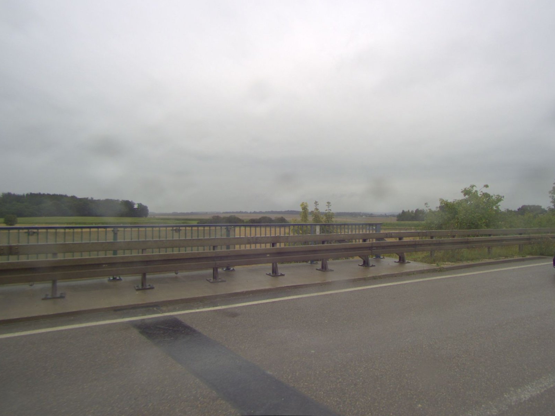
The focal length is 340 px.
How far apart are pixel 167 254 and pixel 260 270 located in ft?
7.22

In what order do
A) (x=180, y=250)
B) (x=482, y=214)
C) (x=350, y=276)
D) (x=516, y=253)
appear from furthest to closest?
1. (x=482, y=214)
2. (x=516, y=253)
3. (x=350, y=276)
4. (x=180, y=250)

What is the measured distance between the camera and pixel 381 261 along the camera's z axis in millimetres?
9110

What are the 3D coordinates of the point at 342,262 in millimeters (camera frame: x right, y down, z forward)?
(1653, 1342, 8669)

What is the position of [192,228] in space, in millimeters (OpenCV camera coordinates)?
(-1815, 429, 7240)

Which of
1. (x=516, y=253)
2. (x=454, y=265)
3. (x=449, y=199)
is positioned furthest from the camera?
(x=449, y=199)

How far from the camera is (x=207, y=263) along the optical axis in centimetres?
627

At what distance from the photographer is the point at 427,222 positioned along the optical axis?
1875 cm

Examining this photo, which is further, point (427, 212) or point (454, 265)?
point (427, 212)

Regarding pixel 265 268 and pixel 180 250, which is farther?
pixel 265 268

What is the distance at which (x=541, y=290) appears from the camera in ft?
21.4

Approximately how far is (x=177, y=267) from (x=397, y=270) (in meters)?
5.04

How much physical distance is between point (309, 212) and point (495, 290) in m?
8.29

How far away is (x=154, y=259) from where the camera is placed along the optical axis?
19.2 ft

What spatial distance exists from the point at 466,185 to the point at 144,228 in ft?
58.5

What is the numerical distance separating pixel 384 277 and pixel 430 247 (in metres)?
2.85

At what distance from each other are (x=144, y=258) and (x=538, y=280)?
8219 mm

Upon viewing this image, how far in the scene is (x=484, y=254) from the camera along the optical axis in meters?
11.0

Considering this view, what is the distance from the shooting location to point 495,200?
18.1 m

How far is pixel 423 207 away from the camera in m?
19.6

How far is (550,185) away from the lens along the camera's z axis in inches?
992

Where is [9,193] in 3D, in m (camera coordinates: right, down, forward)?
(-1.38, -0.07, 1.75)

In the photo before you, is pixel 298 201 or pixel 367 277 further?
pixel 298 201
